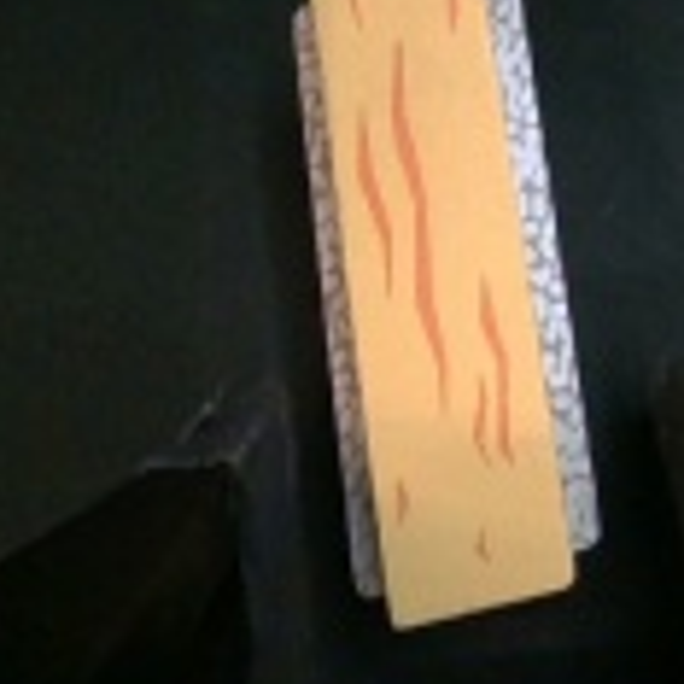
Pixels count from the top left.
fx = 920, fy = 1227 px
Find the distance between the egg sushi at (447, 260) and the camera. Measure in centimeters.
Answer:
12.2 cm, roughly.
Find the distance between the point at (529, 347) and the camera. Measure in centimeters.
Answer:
12.0 cm, roughly.
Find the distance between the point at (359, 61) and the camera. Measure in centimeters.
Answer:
12.6 cm, roughly.
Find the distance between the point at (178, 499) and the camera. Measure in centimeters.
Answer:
10.7 cm, roughly.
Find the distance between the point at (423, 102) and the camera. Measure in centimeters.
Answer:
12.4 cm, roughly.
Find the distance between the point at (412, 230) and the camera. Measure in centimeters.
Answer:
12.3 cm, roughly.
